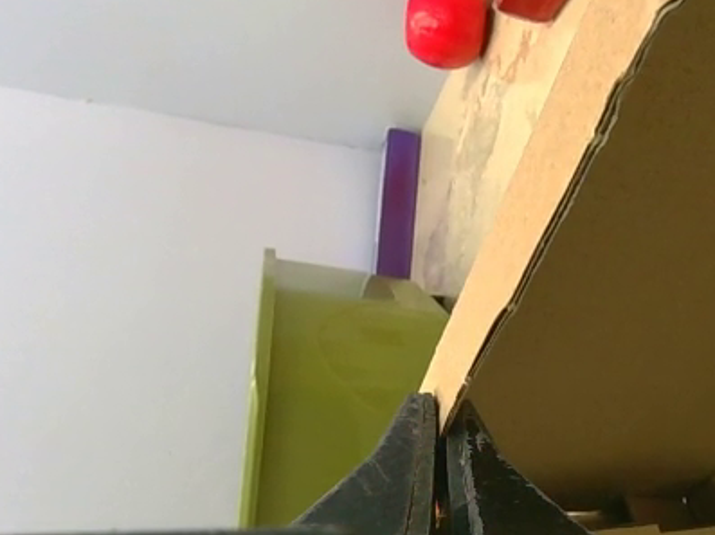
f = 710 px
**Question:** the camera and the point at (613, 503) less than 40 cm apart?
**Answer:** yes

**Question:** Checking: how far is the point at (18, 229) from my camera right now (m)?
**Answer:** ~0.825 m

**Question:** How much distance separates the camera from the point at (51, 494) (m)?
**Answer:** ~0.745 m

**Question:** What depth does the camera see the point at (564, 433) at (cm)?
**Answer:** ~16.7 cm

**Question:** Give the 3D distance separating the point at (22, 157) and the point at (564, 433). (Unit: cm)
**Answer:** ~81.9 cm

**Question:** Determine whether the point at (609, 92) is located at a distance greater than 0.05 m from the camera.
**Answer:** yes

